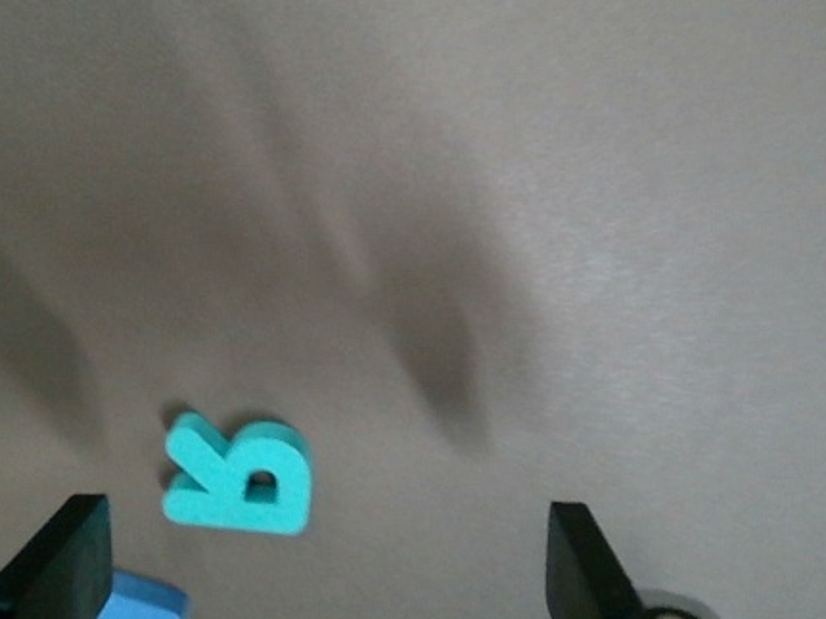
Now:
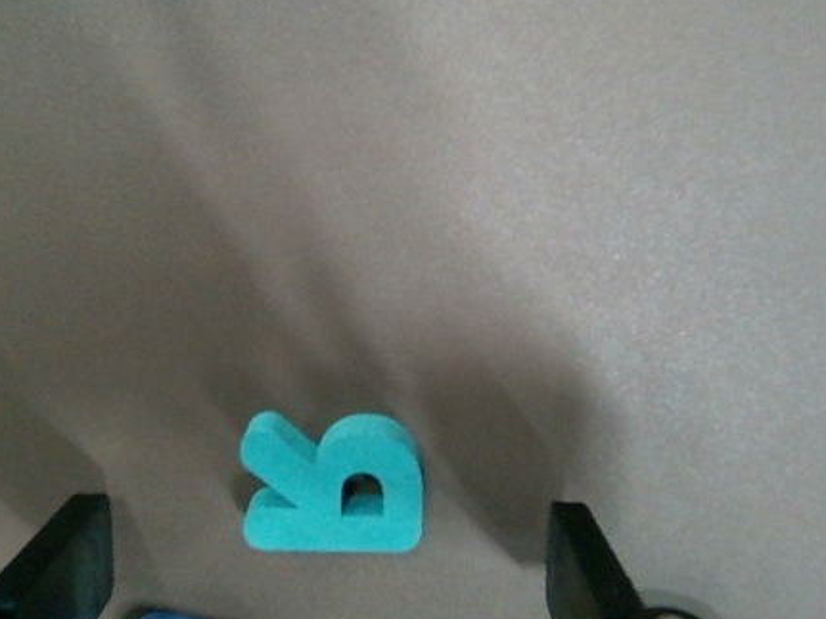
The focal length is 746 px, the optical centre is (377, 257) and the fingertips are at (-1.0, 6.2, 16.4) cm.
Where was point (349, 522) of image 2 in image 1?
[250, 507]
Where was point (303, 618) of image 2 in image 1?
[206, 577]
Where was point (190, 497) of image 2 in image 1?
[123, 475]
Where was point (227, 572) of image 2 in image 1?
[147, 537]
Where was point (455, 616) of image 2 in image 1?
[328, 585]
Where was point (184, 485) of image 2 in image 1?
[119, 465]
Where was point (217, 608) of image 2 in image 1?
[137, 564]
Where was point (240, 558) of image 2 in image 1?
[159, 527]
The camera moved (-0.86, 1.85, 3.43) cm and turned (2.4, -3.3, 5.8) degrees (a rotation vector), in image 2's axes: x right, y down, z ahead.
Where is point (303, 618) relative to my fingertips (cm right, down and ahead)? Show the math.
In image 1: (206, 577)
Lens distortion: small, but the shift is too small to rely on once the turn is undone
Depth by eye ≈ 15.4 cm
Right of the camera = (x - centre x) × depth / focal length = (303 - 377) × 15.4 / 746 = -1.5 cm
Down from the camera = (y - centre y) × depth / focal length = (618 - 257) × 15.4 / 746 = 7.5 cm
Offset = (right, down, depth) - fingertips = (-1.5, 7.5, 15.4) - (-1.0, 6.2, 16.4) = (-0.5, 1.3, -1.0) cm
Would closing now pinch that exact spot? maybe
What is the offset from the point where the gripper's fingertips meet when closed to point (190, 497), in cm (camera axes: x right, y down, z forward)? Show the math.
In image 1: (123, 475)
Lens distortion: small
Corrected for the turn = (123, 475) rotated by (-2.4, 3.3, -5.8) degrees = (192, 528)
Parallax in y = 528 - 497 = 31 px
Pixels from centre = 528 - 257 = 271 px
Depth = (focal length × move down - pixels from centre × move ahead) / parallax = (746 × 1.85 - 271 × 3.43) / 31 = (1380.1 - 929.53) / 31 = 450.57 / 31 = 14.5 cm
Right of the camera = (x - centre x) × depth / focal length = (190 - 377) × 14.5 / 746 = -3.6 cm
Down from the camera = (y - centre y) × depth / focal length = (497 - 257) × 14.5 / 746 = 4.7 cm
Offset = (right, down, depth) - fingertips = (-3.6, 4.7, 14.5) - (-1.0, 6.2, 16.4) = (-2.6, -1.5, -1.9) cm
Would closing now pinch that exact spot? maybe
